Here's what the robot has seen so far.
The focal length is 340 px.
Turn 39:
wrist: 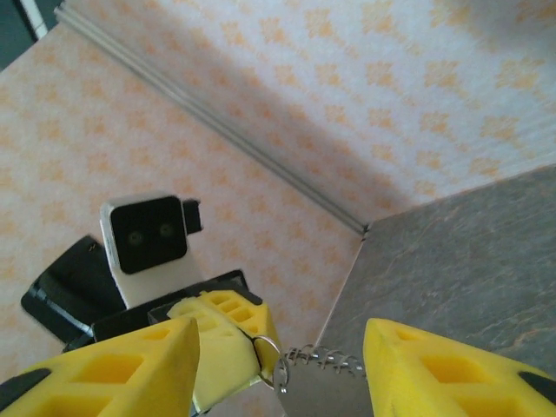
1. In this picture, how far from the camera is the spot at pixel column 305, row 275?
90.8cm
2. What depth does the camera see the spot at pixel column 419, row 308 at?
57.2cm
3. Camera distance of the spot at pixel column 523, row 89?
45.0cm
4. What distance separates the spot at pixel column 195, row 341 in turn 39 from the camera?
9.2cm
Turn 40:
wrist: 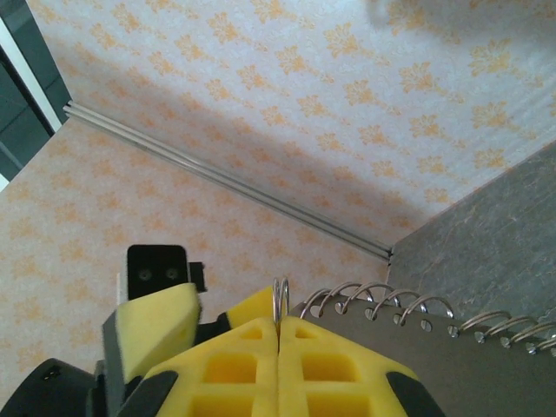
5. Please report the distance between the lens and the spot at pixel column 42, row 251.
76.4cm
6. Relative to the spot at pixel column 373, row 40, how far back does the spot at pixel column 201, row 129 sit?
32.9cm
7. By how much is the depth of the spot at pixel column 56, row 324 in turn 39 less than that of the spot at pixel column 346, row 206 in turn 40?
60.4cm
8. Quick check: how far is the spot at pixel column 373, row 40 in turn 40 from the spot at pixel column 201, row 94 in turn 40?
37.1cm
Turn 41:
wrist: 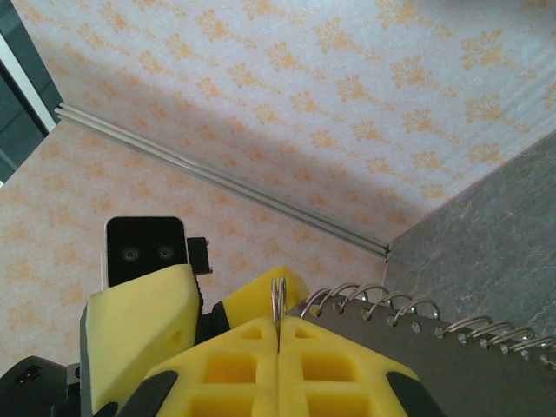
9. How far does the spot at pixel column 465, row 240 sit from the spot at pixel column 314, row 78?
37.2cm
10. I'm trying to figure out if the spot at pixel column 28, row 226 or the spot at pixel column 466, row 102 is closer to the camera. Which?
The spot at pixel column 466, row 102
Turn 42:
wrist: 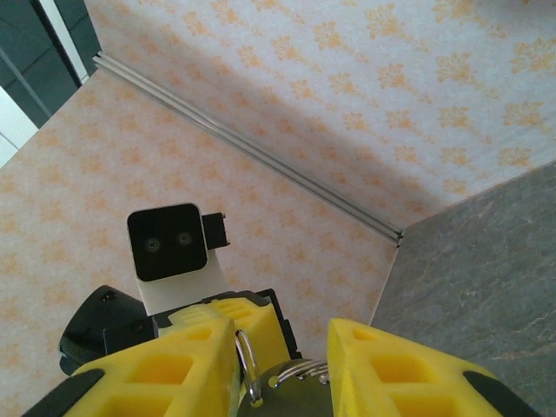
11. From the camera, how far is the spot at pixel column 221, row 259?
84.5cm
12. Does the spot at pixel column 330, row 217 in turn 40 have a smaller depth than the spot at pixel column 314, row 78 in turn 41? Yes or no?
No
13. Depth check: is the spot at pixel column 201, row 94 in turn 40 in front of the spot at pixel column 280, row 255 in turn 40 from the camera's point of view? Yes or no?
Yes
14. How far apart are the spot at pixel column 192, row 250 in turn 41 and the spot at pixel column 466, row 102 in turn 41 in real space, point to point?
47.6cm
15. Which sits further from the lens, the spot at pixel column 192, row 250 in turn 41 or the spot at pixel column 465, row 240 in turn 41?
The spot at pixel column 465, row 240 in turn 41
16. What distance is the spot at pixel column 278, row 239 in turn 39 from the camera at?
90.2cm
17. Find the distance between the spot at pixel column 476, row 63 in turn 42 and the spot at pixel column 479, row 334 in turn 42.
38.2cm
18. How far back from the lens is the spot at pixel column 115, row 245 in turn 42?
79.7cm
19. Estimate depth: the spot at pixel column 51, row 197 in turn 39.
73.8cm
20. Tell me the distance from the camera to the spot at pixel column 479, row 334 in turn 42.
48.2cm
